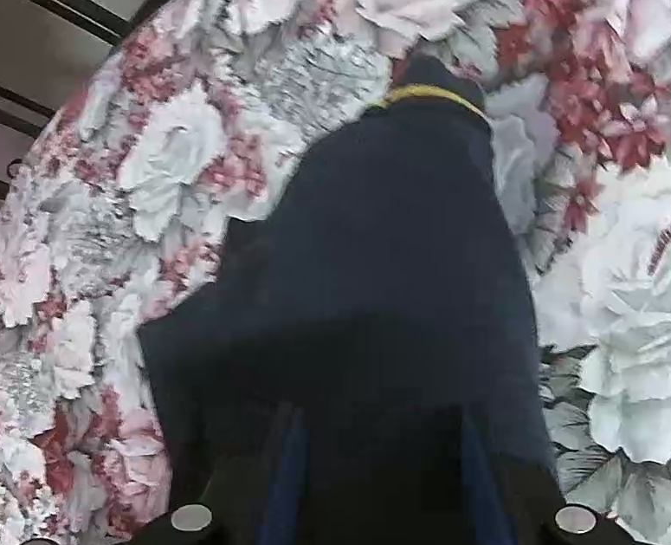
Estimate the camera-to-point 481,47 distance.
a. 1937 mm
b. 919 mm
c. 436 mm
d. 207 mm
d.
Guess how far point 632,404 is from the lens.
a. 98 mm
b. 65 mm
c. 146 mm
c.
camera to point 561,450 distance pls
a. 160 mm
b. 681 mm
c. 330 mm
a.
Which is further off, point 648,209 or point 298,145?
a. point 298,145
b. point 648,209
a.
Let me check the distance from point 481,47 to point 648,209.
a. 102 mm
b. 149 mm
a.
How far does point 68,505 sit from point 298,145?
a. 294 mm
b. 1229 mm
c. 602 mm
a.
